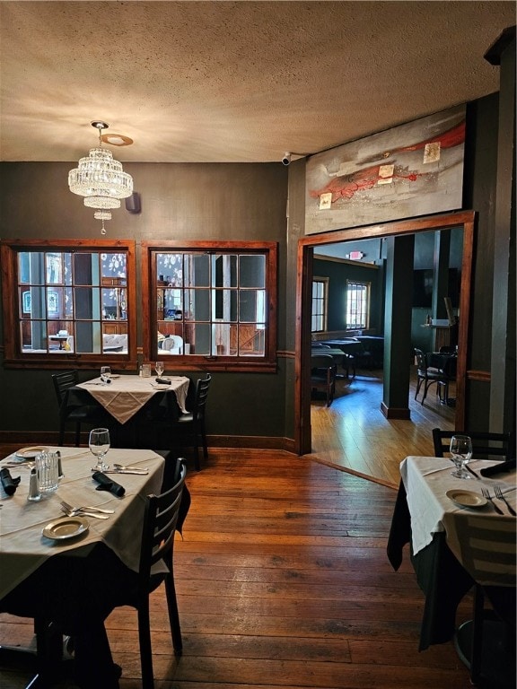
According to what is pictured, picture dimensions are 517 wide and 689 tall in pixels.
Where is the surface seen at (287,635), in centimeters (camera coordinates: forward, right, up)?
(190, 13, -132)

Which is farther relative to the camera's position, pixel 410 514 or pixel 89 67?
pixel 89 67

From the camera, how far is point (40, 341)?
4.63 meters

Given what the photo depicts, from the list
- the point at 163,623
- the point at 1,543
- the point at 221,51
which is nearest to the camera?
the point at 1,543

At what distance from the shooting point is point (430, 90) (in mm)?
2900

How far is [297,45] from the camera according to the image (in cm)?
242

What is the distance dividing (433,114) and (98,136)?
9.32 feet

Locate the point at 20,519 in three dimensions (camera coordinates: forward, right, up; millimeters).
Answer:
(1392, -789, -581)

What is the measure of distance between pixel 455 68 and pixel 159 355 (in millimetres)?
3524

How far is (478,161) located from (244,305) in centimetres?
248

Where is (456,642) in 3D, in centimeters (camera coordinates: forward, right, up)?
(185, 87, -131)

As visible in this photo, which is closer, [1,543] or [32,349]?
[1,543]

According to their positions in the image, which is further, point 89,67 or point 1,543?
point 89,67

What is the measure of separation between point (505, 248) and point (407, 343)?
11.9 ft

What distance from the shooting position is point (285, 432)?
4465mm

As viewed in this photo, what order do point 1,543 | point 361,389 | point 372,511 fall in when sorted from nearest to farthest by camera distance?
point 1,543
point 372,511
point 361,389

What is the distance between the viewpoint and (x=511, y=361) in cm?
248

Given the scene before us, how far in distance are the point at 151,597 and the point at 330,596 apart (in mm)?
923

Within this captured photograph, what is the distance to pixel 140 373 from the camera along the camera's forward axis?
172 inches

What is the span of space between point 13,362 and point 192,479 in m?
2.45

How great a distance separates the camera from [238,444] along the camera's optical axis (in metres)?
4.51

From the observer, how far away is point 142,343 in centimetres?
449

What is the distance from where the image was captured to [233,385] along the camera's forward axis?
177 inches
